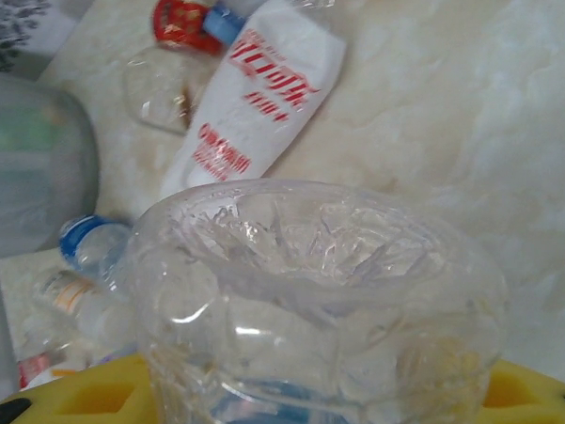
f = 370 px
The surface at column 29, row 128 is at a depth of 0.386m.
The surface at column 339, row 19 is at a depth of 0.266m.
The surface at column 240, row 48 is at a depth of 0.257m.
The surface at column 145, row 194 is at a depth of 0.403m.
